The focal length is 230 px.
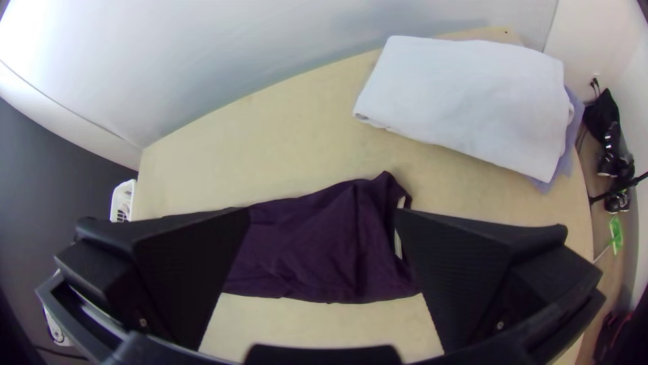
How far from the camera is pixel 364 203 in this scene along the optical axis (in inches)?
10.84

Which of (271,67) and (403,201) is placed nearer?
(403,201)

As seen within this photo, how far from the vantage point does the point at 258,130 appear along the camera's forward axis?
0.462 metres

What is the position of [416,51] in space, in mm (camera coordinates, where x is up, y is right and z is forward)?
(151, 133, 294)

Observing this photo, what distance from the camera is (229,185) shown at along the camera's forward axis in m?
0.447

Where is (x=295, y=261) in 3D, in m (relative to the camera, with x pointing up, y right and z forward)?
(-0.147, -0.041, 0.295)

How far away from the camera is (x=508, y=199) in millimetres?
238

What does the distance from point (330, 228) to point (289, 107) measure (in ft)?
0.851

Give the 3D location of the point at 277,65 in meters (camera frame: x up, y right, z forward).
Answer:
(0.245, -0.129, 0.597)

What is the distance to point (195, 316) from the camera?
56mm

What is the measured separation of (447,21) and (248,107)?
0.533 m

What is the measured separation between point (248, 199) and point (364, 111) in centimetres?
26.2

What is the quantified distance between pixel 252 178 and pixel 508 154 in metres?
0.417

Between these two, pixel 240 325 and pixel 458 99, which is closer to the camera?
pixel 458 99

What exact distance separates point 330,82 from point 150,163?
2.277 feet

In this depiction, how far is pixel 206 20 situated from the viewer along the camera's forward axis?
0.429m

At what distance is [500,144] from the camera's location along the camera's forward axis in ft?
0.722

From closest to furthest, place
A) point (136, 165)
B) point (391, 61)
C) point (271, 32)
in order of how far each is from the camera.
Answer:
point (391, 61), point (271, 32), point (136, 165)

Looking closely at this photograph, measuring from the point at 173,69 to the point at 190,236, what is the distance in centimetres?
69.8

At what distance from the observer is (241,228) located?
0.095 metres

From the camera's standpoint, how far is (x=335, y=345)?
0.855 feet

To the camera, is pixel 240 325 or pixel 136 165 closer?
pixel 240 325

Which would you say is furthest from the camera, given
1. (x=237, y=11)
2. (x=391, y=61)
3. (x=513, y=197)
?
(x=237, y=11)
